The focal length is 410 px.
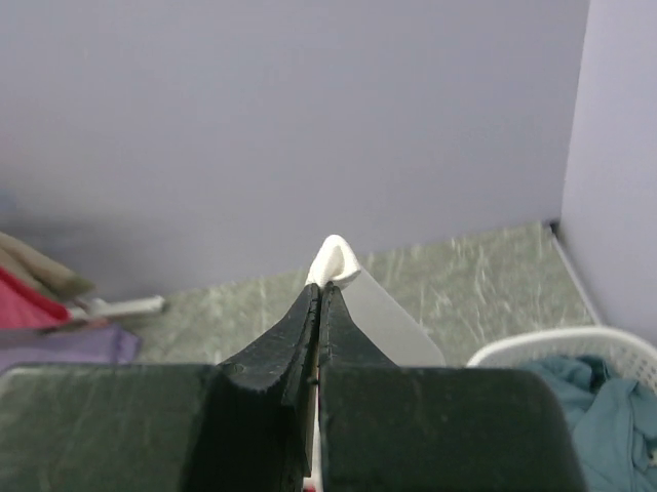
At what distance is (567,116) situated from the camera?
61.0 centimetres

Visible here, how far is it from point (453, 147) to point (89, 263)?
76.7 cm

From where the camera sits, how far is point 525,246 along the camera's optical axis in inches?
28.83

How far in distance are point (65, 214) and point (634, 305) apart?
95.4 cm

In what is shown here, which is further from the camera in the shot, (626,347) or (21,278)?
(21,278)

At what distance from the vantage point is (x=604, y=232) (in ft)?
1.960

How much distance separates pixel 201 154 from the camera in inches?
25.96

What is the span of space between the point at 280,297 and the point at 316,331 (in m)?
0.727

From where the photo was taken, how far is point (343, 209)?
0.746 m

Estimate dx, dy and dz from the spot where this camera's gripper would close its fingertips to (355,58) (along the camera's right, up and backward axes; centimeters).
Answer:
(3.1, 27.2, -40.1)

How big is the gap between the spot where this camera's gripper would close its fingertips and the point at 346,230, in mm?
637

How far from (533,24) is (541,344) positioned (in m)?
0.418

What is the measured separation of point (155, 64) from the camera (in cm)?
55.3

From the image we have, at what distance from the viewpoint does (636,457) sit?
1.474ft

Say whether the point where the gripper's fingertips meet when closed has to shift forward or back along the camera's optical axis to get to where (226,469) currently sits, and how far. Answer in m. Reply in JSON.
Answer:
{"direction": "back", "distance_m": 0.110}

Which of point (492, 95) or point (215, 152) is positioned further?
point (215, 152)

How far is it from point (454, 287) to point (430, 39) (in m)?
0.404

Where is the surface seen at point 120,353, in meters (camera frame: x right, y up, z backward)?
(-0.440, -0.223, -0.817)

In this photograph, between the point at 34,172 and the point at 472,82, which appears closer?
the point at 472,82

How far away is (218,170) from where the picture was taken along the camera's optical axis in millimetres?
682

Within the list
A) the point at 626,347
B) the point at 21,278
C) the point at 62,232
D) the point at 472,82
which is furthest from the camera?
the point at 62,232

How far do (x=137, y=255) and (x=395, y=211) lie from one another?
536mm

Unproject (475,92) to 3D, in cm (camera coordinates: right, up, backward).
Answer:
(20.2, 22.0, -58.4)

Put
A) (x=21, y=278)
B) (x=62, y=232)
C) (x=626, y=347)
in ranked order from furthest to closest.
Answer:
(x=62, y=232) > (x=21, y=278) > (x=626, y=347)

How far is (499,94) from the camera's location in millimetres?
586

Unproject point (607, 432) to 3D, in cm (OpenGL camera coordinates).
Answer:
(31.4, -21.9, -46.4)

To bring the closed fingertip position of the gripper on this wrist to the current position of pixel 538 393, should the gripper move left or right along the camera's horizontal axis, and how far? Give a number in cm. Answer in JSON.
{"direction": "right", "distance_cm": 2.2}
